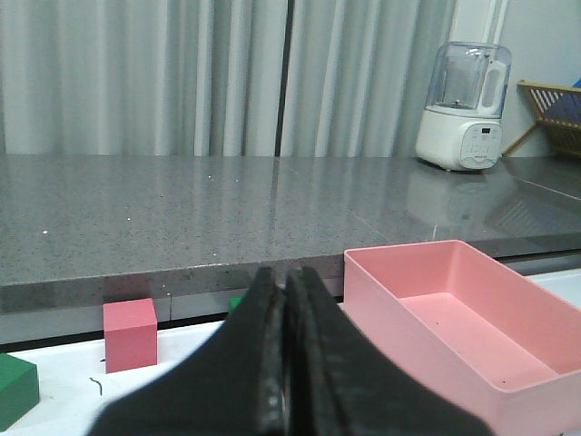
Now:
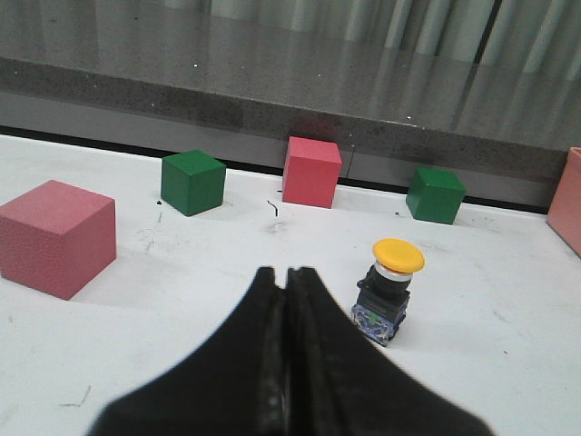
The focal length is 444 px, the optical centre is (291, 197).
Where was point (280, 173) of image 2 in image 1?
[102, 337]
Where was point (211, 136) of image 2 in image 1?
[18, 323]
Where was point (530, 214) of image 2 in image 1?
hidden
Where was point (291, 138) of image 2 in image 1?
[105, 306]
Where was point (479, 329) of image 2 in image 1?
out of view
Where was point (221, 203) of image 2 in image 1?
[38, 401]
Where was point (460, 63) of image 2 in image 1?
[263, 160]
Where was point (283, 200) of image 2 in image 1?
[107, 371]
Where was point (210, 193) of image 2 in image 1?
[24, 398]
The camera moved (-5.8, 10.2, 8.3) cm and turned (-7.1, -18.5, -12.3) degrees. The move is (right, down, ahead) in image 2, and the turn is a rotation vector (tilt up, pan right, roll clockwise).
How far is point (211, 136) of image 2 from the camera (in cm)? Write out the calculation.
Same point in image 1: (18, 323)
Lens distortion: small
Without the rotation = (18, 323) rotated by (7.1, 18.5, 12.3) degrees = (179, 215)
Shift in y = 215 − 136 = 79 px
Pixels from centre = 215 − 197 = 18 px
Depth = (focal length × move down − pixels from centre × move ahead) ÷ shift = (444 × 10.2 − 18 × 8.3) ÷ 79 = (4528.8 − 149.4) ÷ 79 = 4379.4 ÷ 79 = 55.4 cm
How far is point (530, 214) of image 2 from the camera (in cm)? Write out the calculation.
Same point in image 1: hidden, so can't triangulate
Depth ≈ 60.0 cm
